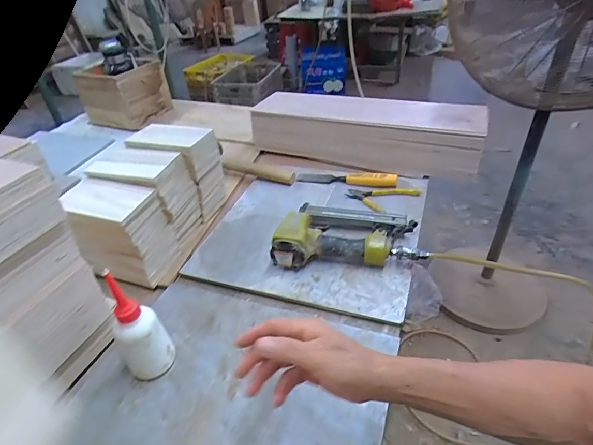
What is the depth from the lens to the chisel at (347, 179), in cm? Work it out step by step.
Edges: (296, 179), (397, 179)
Actual size across the view ~ 23.4 cm
Apparent size = 397 - 296 = 101 px
Focal length ~ 370 px
Distance from the camera = focal length * actual size / apparent size = 370 * 23.4 / 101 = 85.7 cm
